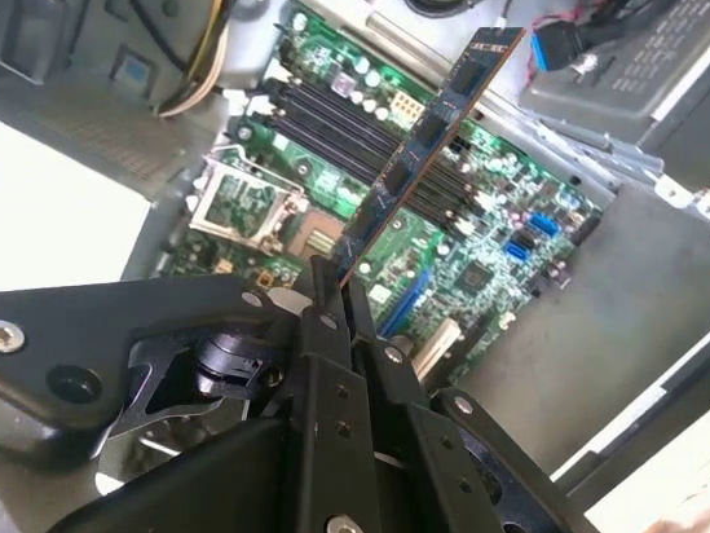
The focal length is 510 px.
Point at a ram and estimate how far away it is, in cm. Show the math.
Pixel: (424, 152)
Opposite edges: (335, 262), (504, 28)
Apparent size = √((504 − 335)² + (262 − 28)²) = 289 px
True size ≈ 8.1 cm
Depth = focal length × true size ÷ apparent size = 510 × 8.1 ÷ 289 = 14.3 cm
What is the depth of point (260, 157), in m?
0.326
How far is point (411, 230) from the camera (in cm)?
35.7
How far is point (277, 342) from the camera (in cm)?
11.2
